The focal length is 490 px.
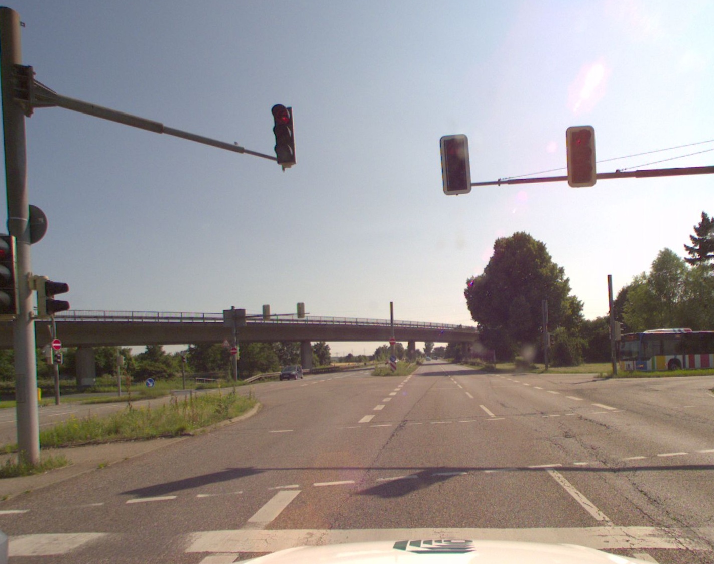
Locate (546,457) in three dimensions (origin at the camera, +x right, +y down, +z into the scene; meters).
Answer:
(2.78, 2.52, 6.59)

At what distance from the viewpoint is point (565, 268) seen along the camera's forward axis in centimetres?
4903

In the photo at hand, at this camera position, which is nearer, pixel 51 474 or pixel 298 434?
pixel 51 474

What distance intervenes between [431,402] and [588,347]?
51138mm

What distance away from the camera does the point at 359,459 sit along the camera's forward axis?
709 cm

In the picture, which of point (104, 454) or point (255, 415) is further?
point (255, 415)

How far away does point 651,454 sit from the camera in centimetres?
644

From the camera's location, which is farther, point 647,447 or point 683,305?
point 683,305

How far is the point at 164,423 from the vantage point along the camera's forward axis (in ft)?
35.4

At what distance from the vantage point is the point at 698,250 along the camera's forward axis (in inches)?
2221

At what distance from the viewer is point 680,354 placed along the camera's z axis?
1184 inches

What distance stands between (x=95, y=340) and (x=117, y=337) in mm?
2035

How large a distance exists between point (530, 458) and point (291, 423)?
263 inches

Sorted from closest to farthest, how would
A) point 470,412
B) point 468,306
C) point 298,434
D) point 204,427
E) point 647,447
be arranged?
point 647,447 → point 298,434 → point 204,427 → point 470,412 → point 468,306

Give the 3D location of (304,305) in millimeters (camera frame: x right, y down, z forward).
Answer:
(-4306, 2133, 43392)

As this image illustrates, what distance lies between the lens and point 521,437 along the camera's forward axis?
845 centimetres

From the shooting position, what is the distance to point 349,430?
10.0 m

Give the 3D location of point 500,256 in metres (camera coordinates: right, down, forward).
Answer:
(15.56, -2.70, 51.50)

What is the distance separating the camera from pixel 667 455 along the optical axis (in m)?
6.31

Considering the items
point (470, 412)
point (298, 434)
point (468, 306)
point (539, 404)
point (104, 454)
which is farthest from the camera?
point (468, 306)

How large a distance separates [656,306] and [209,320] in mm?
47380

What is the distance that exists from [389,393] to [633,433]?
13.3 meters

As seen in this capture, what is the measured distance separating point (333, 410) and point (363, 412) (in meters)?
1.26
